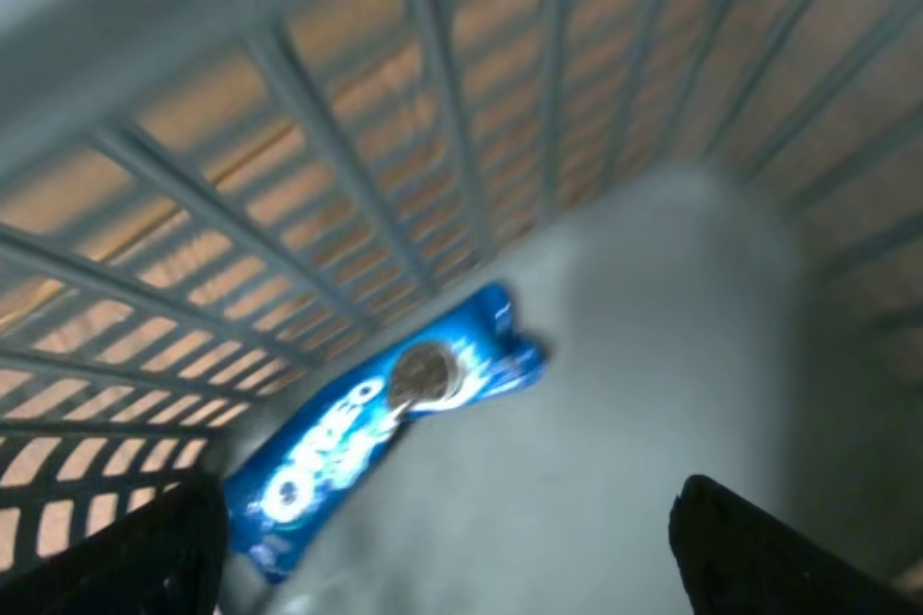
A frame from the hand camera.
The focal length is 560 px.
The glossy blue cookie packet left of the gripper? Yes or no?

yes

What advance is still needed to bring the fingertips level with the glossy blue cookie packet? A rough figure will do.

145 mm

